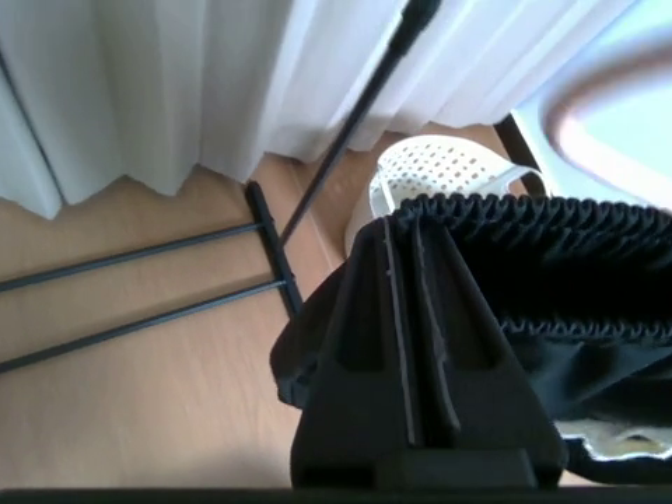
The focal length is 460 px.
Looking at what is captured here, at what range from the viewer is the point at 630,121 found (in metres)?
1.272

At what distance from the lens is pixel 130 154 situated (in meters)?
1.059

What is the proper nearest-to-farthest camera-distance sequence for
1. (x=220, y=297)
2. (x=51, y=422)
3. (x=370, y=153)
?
1. (x=51, y=422)
2. (x=220, y=297)
3. (x=370, y=153)

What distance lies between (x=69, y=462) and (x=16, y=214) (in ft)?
1.800

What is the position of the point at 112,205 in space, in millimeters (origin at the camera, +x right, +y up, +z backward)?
(-537, 114, -1137)

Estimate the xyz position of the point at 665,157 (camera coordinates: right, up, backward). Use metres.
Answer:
(0.919, 0.264, -1.208)

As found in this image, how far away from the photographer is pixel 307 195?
3.045 feet

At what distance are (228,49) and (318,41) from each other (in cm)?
19.4

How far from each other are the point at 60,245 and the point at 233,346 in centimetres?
44.6

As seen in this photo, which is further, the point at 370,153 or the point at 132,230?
the point at 370,153

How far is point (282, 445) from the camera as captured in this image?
1.048 meters

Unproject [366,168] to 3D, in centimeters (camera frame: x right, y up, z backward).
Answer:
(9.6, 26.2, -143.7)

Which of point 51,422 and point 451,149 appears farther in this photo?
point 451,149

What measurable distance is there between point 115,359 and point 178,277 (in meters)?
0.223

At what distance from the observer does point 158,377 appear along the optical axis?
1.028 meters

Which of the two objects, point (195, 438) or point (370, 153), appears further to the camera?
point (370, 153)

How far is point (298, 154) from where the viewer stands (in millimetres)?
1323

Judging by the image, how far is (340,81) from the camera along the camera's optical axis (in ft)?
3.435

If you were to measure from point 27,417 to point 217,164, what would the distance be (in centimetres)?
69.3

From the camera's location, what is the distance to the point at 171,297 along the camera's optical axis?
3.599 ft

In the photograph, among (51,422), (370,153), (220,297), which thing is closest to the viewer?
(51,422)

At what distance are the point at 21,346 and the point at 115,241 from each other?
11.26 inches

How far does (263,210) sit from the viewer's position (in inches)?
48.33
